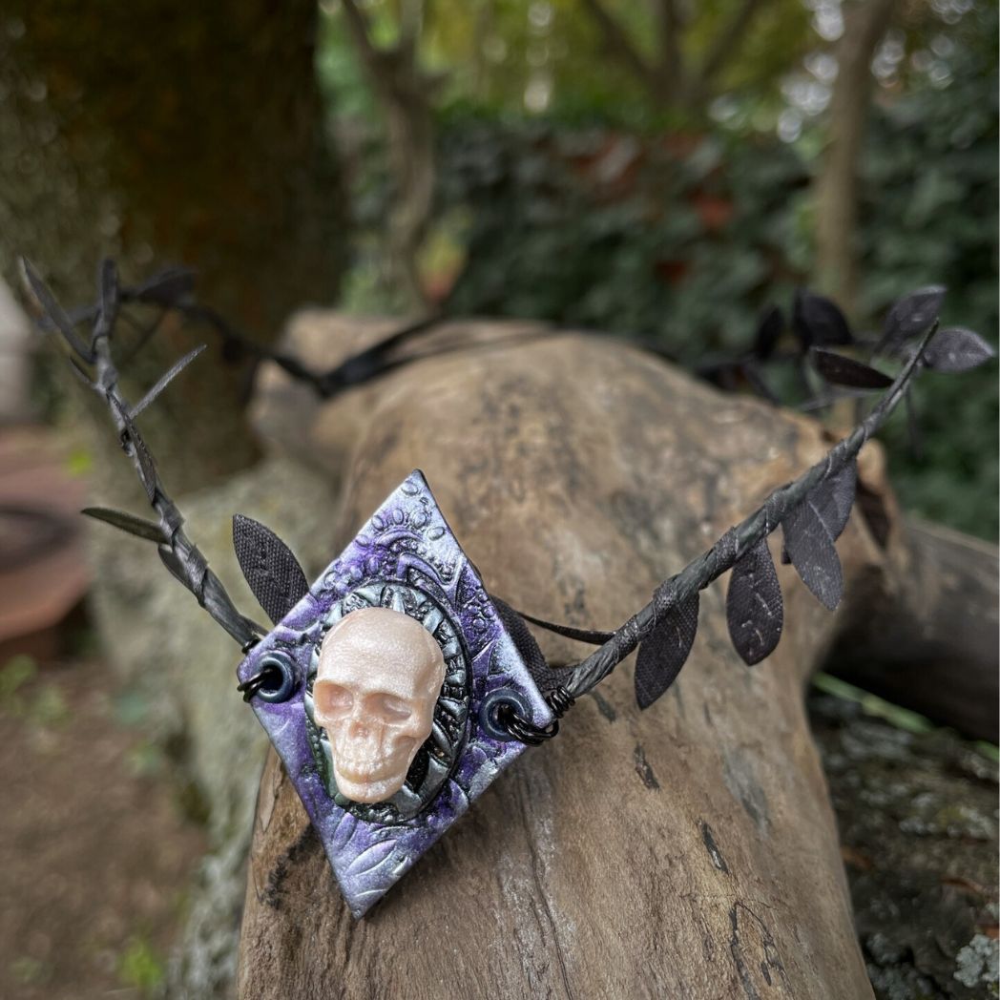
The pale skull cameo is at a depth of 161 mm.
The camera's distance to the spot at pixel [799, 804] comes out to 188 mm.
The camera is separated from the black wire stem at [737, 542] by 174 mm.
